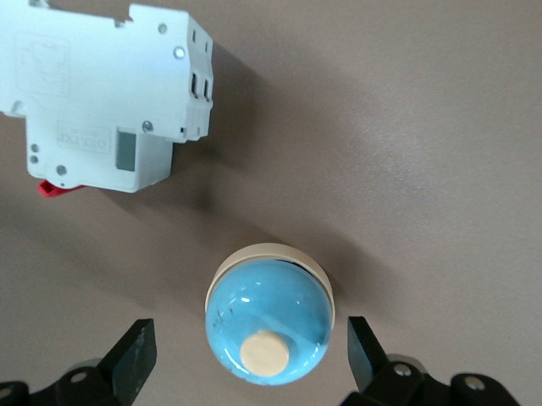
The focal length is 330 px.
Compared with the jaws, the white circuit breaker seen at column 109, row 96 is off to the left.
